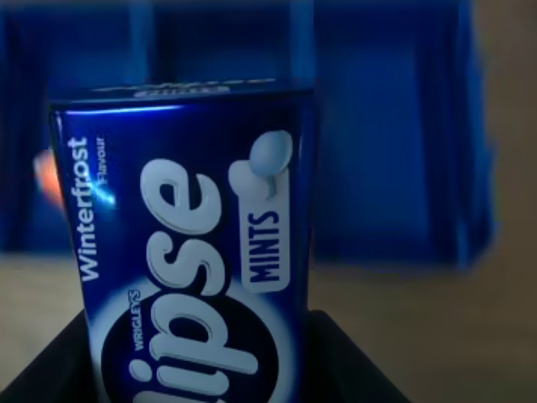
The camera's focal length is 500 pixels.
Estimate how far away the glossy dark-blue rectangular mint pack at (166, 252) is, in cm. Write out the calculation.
True size ≈ 3.0 cm
Opposite edges: (74, 252), (308, 252)
Apparent size = 308 − 74 = 234 px
Depth = focal length × true size / apparent size = 500 × 3.0 / 234 = 6.4 cm
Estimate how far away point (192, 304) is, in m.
0.063
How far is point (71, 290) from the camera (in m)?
0.340
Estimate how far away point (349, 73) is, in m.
0.359
